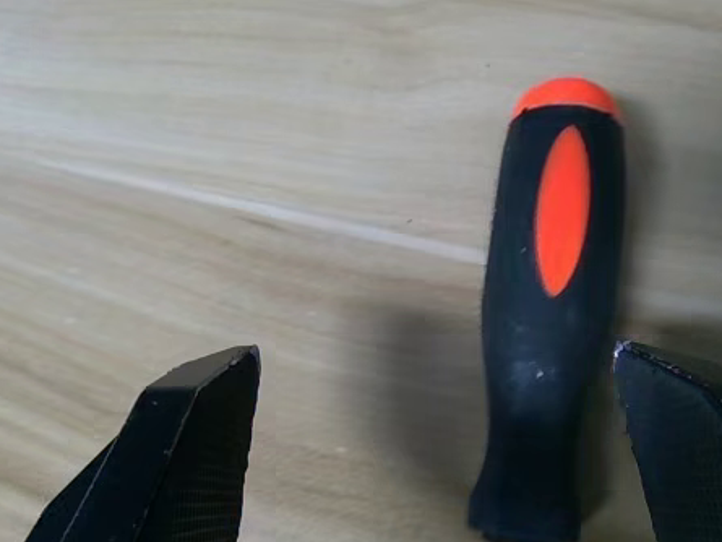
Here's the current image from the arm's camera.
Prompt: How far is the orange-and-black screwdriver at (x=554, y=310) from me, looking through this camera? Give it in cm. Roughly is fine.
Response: Approximately 12 cm.

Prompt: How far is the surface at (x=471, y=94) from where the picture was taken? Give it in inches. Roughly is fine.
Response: Approximately 7 in.

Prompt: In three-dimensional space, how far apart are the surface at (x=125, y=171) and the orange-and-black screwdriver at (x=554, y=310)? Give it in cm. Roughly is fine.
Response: Approximately 13 cm.

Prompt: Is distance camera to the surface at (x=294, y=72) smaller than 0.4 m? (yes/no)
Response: Yes.

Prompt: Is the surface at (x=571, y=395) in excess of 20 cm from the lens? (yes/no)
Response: No.

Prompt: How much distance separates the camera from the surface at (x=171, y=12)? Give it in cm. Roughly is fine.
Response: Approximately 21 cm.

